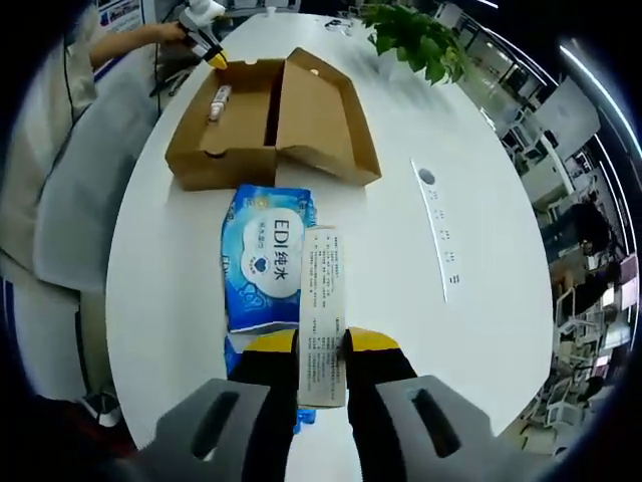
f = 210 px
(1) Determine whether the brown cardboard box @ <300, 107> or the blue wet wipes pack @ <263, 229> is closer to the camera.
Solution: blue wet wipes pack
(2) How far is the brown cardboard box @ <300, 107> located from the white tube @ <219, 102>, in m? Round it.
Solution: 0.19
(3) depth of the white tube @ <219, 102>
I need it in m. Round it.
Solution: 0.33
